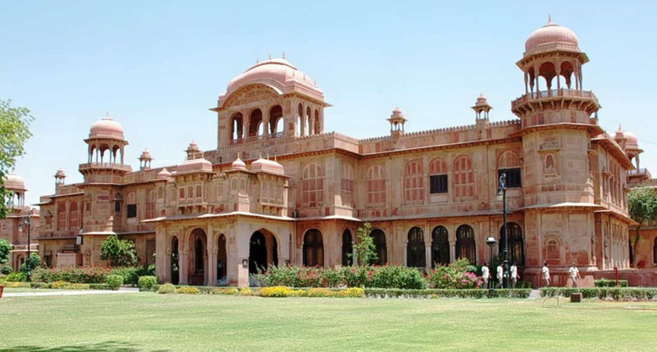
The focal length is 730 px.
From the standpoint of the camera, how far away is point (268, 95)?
149 feet

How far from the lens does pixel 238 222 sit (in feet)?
125

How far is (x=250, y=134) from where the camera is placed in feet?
157

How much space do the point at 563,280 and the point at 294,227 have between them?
1547 cm

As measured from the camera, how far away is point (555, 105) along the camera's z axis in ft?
116

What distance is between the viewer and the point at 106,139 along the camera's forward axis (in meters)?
52.5

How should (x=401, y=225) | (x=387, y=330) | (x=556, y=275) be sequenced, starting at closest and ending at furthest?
(x=387, y=330), (x=556, y=275), (x=401, y=225)

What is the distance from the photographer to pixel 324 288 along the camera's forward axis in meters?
32.9

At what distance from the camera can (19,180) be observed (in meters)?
69.4

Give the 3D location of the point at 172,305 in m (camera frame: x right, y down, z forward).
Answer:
(-5.38, 4.48, 25.20)

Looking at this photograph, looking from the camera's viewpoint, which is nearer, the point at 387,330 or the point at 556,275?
the point at 387,330

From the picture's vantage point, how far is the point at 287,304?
25.1 metres

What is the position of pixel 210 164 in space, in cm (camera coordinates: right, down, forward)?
(-649, -63, 4009)

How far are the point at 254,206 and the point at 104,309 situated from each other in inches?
650

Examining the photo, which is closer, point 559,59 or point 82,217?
point 559,59

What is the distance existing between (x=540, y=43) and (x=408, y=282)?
13888mm

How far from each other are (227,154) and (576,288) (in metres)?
24.8

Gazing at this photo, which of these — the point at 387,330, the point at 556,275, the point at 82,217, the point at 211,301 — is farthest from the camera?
the point at 82,217

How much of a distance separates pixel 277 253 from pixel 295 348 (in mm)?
28941

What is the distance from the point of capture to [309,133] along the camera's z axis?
45.7m

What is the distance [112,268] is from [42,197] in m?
16.0

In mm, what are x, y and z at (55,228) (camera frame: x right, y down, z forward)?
(-21621, 4139, 57688)

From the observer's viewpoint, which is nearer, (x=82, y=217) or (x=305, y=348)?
(x=305, y=348)
